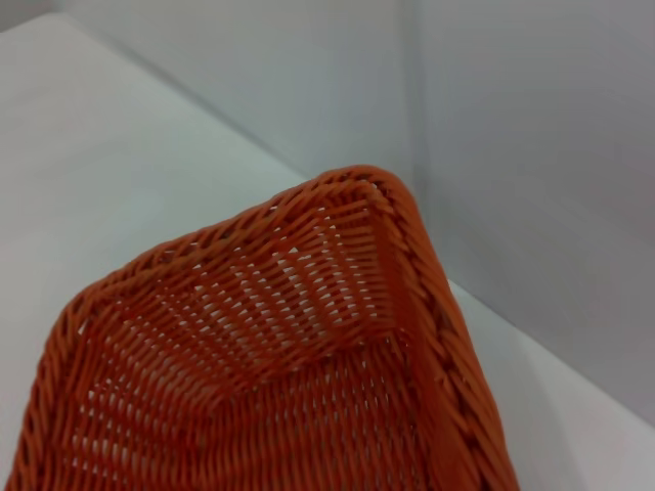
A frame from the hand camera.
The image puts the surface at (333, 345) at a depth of 14.5in.
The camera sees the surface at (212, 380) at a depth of 14.1in.
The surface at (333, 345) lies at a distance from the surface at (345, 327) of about 0.5in.
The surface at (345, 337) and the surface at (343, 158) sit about 4.6in from each other.
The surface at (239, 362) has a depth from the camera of 14.2in.
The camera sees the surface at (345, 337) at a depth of 14.4in.
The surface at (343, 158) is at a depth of 15.7in.
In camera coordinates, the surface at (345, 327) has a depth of 14.4in.
